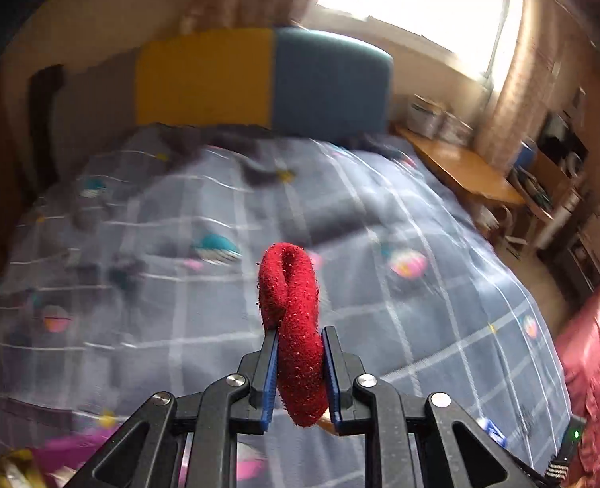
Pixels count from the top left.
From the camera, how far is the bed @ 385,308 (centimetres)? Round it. 33 centimetres or so.
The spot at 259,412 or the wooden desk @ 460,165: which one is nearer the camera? I'd say the spot at 259,412.
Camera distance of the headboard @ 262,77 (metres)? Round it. Roughly 0.55 metres from the viewpoint.
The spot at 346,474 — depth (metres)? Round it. Roughly 0.18 metres.
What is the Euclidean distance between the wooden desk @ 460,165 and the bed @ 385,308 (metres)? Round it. About 0.81 metres.
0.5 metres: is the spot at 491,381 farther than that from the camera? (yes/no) no
